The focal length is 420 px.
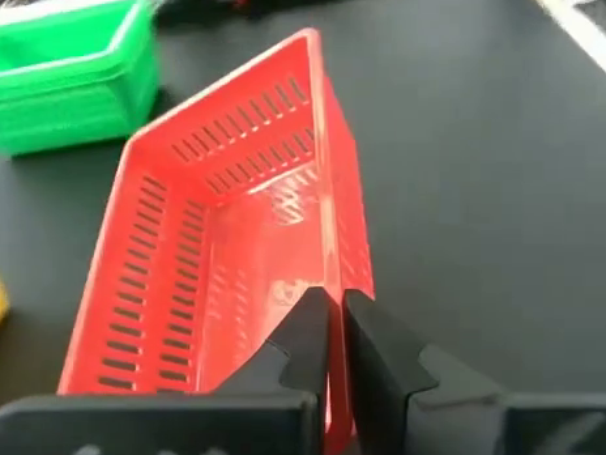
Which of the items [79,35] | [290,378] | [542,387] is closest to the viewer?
[290,378]

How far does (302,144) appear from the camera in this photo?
0.639 feet

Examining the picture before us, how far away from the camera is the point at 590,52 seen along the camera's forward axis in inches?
12.51

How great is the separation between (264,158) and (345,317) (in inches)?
4.86

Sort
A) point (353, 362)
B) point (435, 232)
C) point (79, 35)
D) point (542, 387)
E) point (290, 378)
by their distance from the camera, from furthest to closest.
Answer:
point (79, 35) → point (435, 232) → point (542, 387) → point (353, 362) → point (290, 378)

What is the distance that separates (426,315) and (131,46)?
27.3 cm

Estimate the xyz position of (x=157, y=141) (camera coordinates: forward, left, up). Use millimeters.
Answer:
(195, 68, 40)

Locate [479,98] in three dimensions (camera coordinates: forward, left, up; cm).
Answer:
(30.3, -12.6, 9.1)

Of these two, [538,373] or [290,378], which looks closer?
[290,378]

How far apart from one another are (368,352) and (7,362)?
0.737 ft

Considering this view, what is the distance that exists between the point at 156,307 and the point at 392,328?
11.9 cm

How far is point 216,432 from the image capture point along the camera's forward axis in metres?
0.035

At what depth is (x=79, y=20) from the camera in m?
0.362

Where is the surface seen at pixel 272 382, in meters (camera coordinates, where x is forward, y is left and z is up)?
(0.060, 0.004, -0.022)

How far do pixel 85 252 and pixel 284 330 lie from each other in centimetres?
22.8

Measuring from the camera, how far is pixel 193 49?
17.04 inches

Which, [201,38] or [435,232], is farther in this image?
[201,38]

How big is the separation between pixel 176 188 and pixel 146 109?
6.94 inches

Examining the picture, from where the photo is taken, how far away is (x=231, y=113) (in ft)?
0.619

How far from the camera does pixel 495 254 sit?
215 millimetres

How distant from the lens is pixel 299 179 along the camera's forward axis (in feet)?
0.639

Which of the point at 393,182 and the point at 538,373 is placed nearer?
the point at 538,373

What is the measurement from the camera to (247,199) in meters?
0.206
